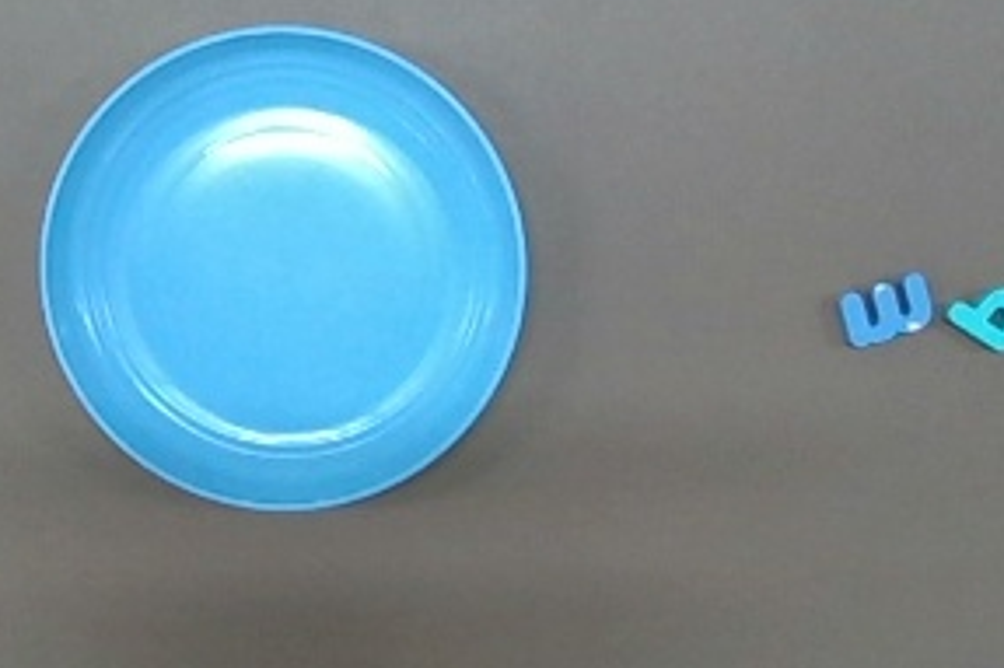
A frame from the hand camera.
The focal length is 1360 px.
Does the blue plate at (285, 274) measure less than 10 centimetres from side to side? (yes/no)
no
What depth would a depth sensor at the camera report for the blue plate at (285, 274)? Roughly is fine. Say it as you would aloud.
fifty-seven centimetres
